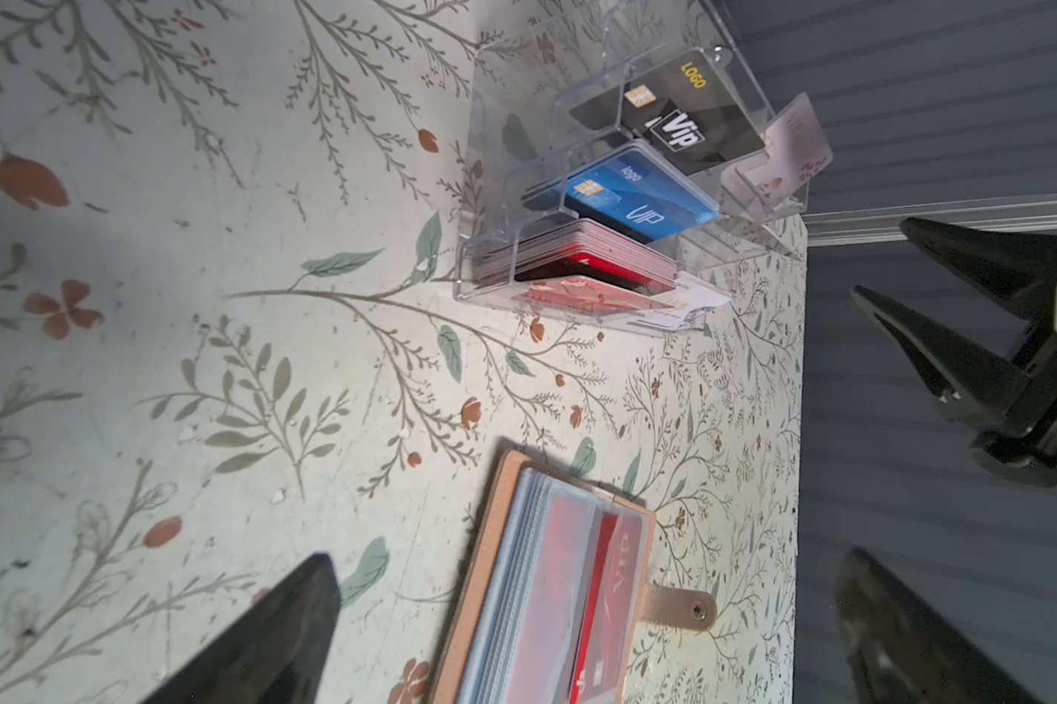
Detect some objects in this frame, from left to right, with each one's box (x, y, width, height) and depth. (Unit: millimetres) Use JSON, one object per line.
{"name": "red card", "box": [516, 250, 159, 45], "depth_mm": 197}
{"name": "blue card", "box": [525, 144, 194, 99], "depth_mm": 209}
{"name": "black card", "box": [571, 48, 192, 127], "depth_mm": 198}
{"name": "pink card", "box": [722, 92, 111, 124], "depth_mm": 284}

